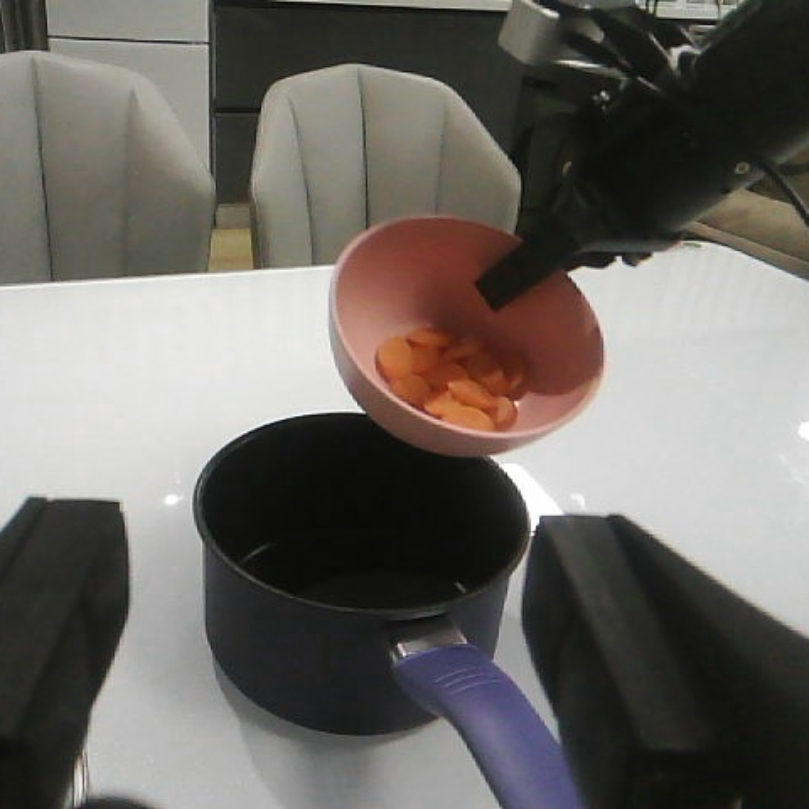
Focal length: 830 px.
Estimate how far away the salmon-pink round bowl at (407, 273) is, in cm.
39.8
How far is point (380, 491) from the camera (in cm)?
49.4
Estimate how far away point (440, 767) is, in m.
0.383
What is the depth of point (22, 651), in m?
0.085
